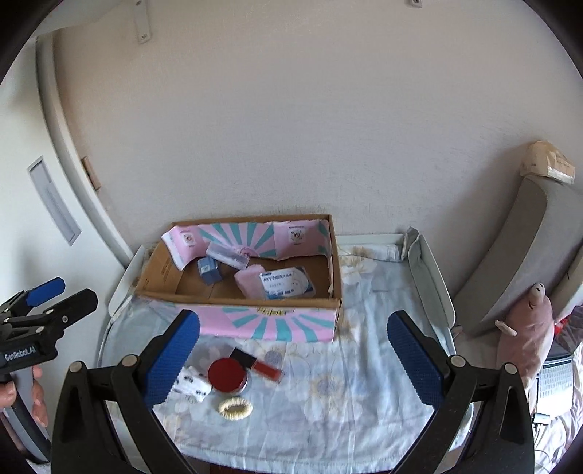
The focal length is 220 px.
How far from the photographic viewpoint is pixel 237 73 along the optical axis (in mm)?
241

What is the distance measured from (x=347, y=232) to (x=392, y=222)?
0.091 m

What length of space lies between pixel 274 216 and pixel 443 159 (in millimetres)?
325

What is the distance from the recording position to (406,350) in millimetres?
82

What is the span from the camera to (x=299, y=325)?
11.75 inches

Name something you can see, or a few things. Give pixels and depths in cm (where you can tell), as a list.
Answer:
- pink plush toy (525, 335)
- cardboard box (254, 324): 30.6 cm
- plain textured wall (291, 127): 30.1 cm
- grey cushion (521, 255)
- floral cloth (347, 386): 28.6 cm

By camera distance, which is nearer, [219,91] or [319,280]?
[219,91]

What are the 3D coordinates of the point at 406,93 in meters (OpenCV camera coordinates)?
(0.174, -0.229, 0.242)

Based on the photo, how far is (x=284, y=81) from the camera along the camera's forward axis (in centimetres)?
25.2

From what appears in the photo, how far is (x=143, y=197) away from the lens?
391 mm

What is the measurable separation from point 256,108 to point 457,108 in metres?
0.323

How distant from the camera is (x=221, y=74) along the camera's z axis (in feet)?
0.780

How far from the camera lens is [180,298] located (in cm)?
29.6

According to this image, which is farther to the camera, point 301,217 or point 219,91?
point 301,217

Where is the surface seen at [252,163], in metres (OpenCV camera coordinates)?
(-0.060, -0.137, 0.346)

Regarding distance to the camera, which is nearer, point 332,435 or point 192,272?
point 332,435

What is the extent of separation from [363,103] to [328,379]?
0.417 m

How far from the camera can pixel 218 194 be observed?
1.270ft
